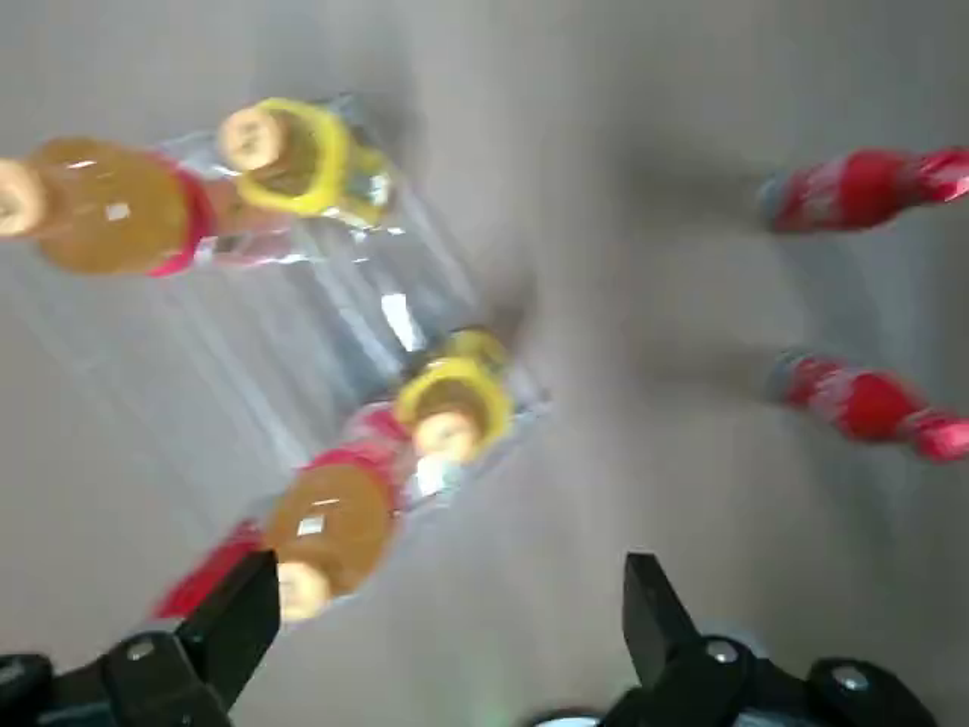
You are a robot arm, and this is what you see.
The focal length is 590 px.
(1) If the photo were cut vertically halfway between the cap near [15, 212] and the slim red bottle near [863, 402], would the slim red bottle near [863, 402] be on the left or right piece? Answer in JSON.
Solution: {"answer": "right"}
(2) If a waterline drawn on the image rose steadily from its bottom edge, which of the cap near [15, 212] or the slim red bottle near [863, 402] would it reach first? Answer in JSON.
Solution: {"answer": "the slim red bottle"}
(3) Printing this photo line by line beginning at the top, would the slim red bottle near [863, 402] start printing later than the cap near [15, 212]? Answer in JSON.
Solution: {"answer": "yes"}
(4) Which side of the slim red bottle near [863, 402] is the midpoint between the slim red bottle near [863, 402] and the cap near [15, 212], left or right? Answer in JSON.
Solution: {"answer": "left"}
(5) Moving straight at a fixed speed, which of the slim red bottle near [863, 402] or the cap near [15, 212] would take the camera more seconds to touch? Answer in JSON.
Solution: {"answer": "the slim red bottle"}
